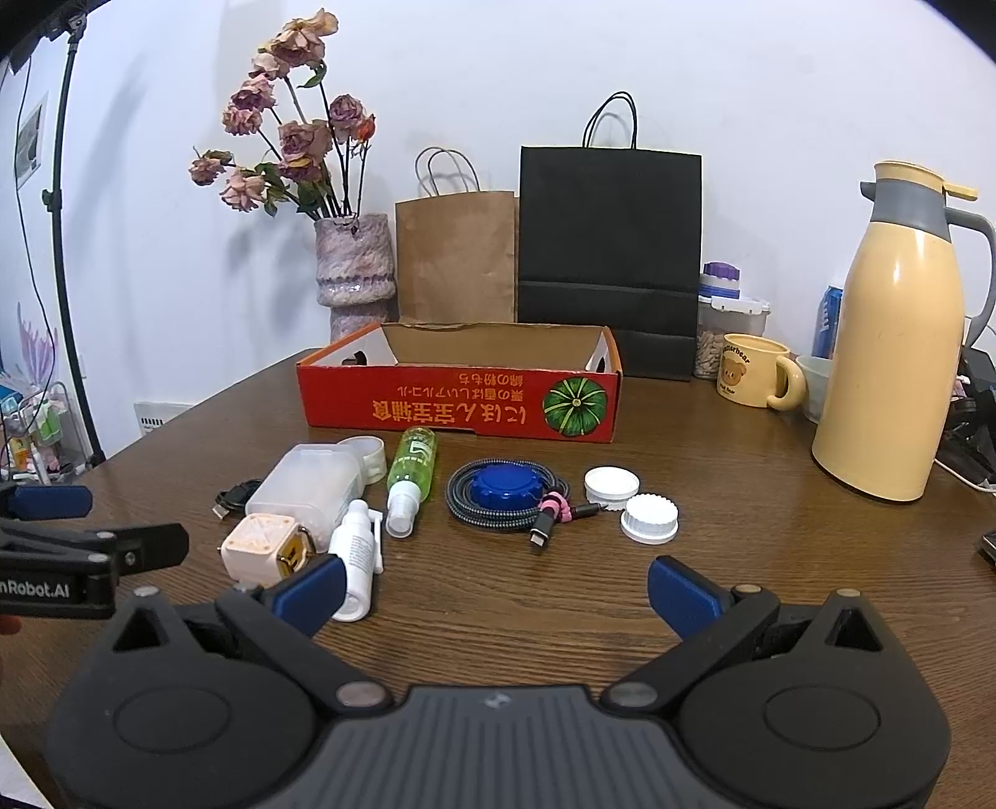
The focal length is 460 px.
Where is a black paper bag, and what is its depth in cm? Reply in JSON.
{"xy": [610, 223], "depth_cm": 56.0}
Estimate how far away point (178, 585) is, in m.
0.245
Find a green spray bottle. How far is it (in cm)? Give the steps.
Position in the image: (409, 478)
Endpoints: (387, 478), (430, 486)
Span in pixels = √((430 - 387)² + (486 - 478)²) = 44 px
True span ≈ 3.2 cm
Depth = focal length × true span / span in pixels = 460 × 3.2 / 44 = 33.5 cm
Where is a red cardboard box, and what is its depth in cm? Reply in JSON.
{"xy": [520, 380], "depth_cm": 41.7}
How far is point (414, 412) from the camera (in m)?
0.451
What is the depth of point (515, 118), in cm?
60.9
